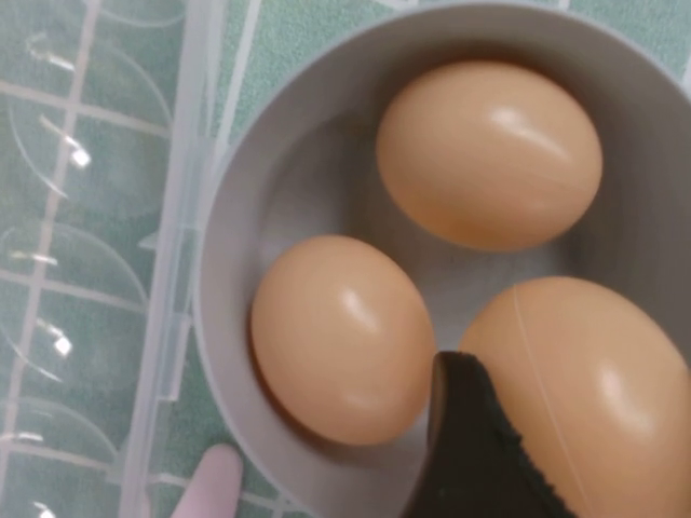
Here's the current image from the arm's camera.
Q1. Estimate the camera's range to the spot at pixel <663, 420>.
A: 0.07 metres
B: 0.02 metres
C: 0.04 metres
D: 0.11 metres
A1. D

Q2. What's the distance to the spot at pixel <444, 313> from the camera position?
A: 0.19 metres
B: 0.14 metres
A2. A

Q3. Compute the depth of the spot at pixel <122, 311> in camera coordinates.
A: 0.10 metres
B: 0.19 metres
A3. B

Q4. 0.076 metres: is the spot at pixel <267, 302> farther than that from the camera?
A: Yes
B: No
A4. A

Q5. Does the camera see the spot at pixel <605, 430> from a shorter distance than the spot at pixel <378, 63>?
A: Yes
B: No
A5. A

